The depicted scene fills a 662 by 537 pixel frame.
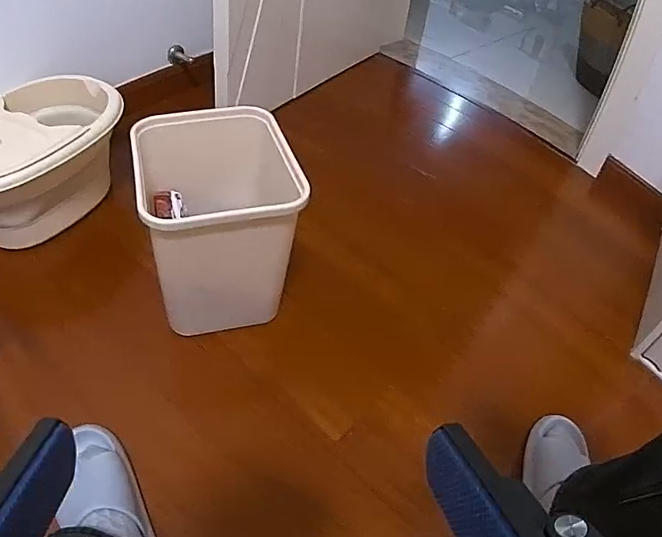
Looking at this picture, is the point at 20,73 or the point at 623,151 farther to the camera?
the point at 623,151

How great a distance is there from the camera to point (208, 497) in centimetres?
52.3

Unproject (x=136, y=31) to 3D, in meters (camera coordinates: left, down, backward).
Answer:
(0.434, -0.571, -0.991)

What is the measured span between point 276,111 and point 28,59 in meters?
0.589

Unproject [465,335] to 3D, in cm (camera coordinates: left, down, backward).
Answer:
(-21.6, 10.4, -75.1)

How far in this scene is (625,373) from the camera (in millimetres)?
747

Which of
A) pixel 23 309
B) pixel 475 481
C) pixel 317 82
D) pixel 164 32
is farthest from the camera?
pixel 317 82

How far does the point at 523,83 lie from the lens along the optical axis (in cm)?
153.3

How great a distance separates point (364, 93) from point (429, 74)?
1.001 feet

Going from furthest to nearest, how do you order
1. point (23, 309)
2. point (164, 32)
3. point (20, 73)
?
1. point (164, 32)
2. point (20, 73)
3. point (23, 309)

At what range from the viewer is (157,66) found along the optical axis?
43.30 inches

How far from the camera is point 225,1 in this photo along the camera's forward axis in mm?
805

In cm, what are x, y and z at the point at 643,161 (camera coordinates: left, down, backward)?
(-90.6, -30.7, -116.3)

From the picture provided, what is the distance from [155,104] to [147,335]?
0.703m

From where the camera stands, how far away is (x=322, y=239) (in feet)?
2.795

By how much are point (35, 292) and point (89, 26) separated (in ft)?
2.005

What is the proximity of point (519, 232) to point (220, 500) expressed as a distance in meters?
0.759

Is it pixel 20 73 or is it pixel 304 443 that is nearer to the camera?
pixel 304 443

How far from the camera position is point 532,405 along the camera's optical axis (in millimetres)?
678

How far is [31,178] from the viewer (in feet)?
2.053

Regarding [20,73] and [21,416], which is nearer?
[21,416]

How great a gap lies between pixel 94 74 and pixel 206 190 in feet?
1.651

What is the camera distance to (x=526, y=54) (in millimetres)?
1795
